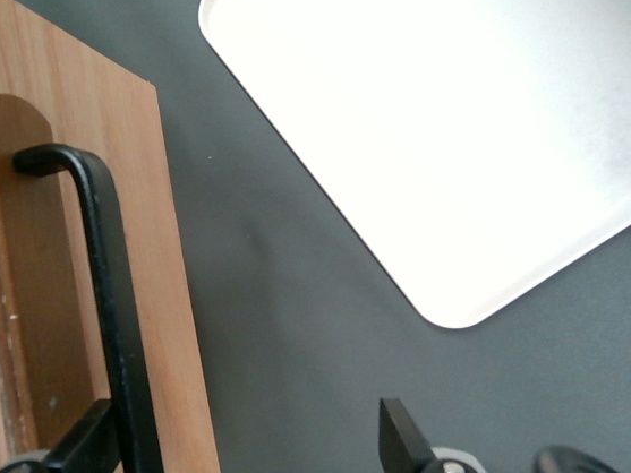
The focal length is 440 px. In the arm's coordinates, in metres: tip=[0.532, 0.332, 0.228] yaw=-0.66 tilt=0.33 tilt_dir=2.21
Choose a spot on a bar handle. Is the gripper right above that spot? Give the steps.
Bar handle: at (110, 312)
Going straight down, the gripper lands at: (351, 303)
Gap right in the image ~ -0.035 m
Gap up in the image ~ 0.037 m (measured parallel to the ground, though from here the point appears below the landing spot)
Image right, in the arm's axes = (cos(yaw), sin(yaw)) = (cos(-0.66), sin(-0.66)) = (0.790, -0.613)
Image up, in the arm's axes = (-sin(yaw), cos(yaw)) = (0.613, 0.790)
Move = gap right * image right + gap up * image up = -0.035 * (0.790, -0.613) + 0.037 * (0.613, 0.790) = (-0.005, 0.051) m
Target = tip + move = (0.532, 0.332) + (-0.005, 0.051) = (0.527, 0.383) m
Length of the move = sqrt((-0.005)**2 + 0.051**2) = 0.051 m
Lined up (within 0.02 m)? 0.051 >= 0.02, so no
